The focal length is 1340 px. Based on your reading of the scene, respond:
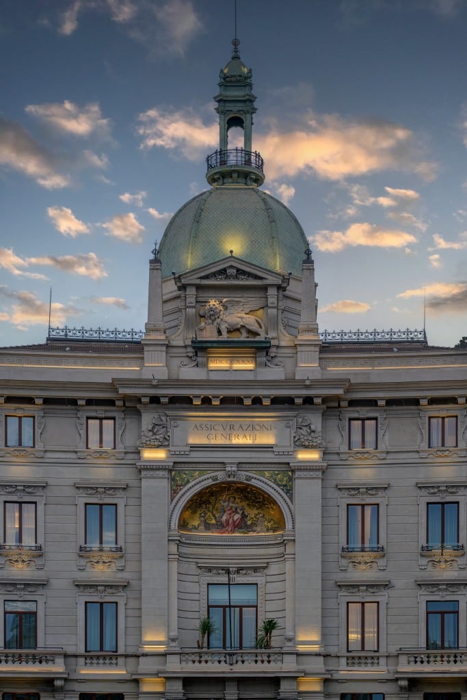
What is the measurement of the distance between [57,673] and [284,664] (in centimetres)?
1139

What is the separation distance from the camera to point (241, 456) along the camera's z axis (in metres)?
69.6

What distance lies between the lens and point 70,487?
2729 inches

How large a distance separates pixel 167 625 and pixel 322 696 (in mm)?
8580

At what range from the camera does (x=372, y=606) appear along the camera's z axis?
226 feet

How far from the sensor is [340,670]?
68125 mm

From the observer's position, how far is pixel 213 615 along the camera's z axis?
70.9 metres

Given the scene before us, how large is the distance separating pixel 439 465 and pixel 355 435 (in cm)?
463

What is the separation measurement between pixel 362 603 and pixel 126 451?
1452 centimetres

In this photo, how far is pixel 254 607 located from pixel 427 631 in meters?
9.23

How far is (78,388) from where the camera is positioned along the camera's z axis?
2726 inches

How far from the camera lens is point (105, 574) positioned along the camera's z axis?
2707 inches

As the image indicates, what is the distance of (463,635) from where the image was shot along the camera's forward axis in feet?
224

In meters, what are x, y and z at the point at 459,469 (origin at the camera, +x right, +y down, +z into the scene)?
(11.71, 6.19, 69.31)

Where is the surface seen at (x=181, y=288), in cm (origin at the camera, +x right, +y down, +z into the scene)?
(-278, -327, 7131)

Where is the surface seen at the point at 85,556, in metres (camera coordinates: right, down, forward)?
(-7.59, 10.63, 68.62)

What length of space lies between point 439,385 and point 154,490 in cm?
1572

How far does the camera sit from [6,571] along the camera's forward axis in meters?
68.3
